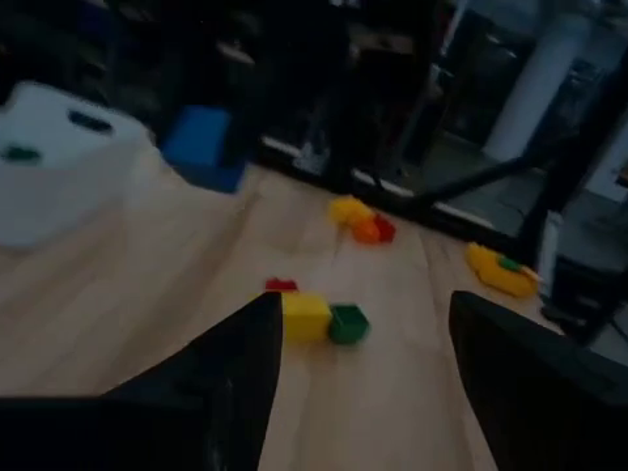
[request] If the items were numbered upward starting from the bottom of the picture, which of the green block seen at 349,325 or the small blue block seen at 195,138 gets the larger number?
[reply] The small blue block
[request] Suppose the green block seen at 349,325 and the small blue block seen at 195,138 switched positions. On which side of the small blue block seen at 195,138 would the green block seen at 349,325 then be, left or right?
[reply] Left
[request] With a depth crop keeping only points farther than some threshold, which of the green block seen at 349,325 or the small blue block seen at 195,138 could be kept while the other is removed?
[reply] The green block
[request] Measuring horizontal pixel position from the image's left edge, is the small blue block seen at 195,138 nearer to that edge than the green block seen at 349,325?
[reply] Yes
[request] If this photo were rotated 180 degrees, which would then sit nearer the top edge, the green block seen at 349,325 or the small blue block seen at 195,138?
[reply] The green block
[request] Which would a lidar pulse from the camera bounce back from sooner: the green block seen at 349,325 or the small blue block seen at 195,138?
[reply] The small blue block
